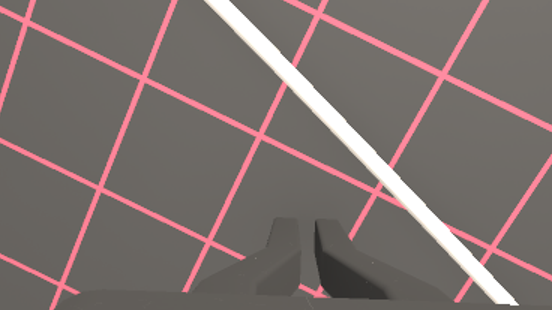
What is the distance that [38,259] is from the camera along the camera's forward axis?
0.568 feet

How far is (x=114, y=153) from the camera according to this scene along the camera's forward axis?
0.160 m

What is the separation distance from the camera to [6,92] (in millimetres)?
158

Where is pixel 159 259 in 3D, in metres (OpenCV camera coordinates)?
(-0.044, 0.039, 0.168)

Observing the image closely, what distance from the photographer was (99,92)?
6.10 inches

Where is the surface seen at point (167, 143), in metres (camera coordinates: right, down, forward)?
(-0.038, -0.004, 0.157)

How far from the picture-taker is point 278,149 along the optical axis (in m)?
0.154

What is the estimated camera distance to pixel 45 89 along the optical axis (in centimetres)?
15.6

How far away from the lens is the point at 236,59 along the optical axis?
148 millimetres

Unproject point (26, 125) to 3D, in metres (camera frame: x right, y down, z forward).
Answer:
(-0.090, -0.011, 0.160)

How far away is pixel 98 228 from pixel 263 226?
6.2 centimetres

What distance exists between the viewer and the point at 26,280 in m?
0.176

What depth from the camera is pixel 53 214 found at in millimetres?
168
